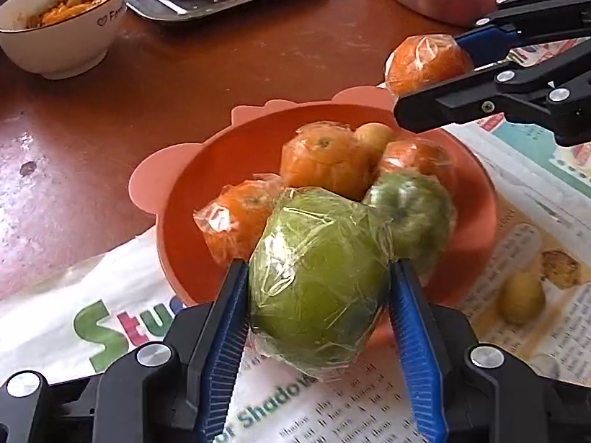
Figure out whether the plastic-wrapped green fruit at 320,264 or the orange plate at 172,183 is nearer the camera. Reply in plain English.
Comparing the orange plate at 172,183 and the plastic-wrapped green fruit at 320,264, the smaller distance from the camera belongs to the plastic-wrapped green fruit.
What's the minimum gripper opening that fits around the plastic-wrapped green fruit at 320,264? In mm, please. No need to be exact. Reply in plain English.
The true width of the plastic-wrapped green fruit at 320,264 is 35 mm.
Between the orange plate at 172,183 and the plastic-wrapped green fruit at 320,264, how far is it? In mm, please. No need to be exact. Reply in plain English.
As the crow flies, the plastic-wrapped green fruit at 320,264 to the orange plate at 172,183 is 114 mm.
